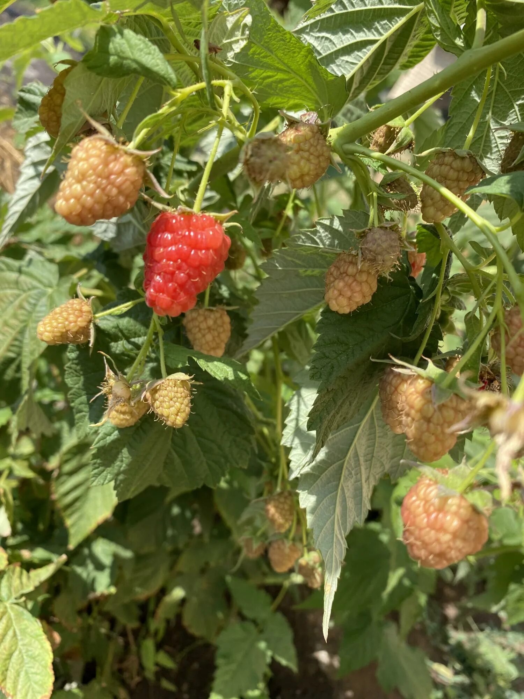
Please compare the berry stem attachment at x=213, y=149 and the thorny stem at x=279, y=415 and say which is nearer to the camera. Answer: Going with the berry stem attachment.
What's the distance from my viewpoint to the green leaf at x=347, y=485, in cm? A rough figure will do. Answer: Maybe 21 cm.
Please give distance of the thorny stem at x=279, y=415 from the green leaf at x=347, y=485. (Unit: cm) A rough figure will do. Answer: approx 5 cm
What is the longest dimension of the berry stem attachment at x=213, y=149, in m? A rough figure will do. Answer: I'd say 0.03 m.
